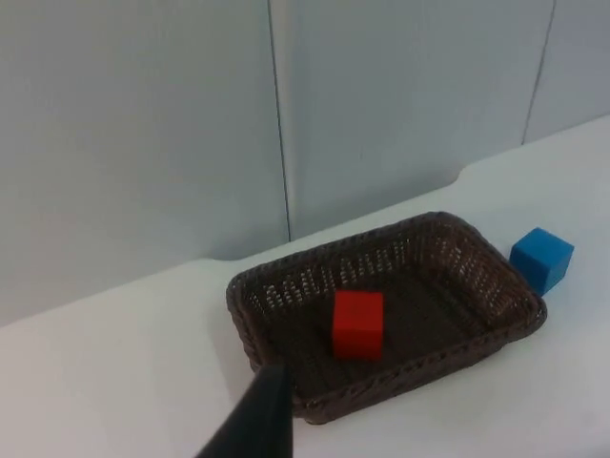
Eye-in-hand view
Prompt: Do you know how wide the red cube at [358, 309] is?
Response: I'd estimate 0.048 metres.

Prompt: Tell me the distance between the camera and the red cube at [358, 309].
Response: 0.587 metres or so.

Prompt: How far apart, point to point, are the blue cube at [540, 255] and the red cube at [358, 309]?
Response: Somewhere around 0.231 metres.

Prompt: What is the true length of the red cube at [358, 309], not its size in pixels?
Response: That's around 0.068 metres.

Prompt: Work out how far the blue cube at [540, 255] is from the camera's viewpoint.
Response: Close to 0.664 metres.

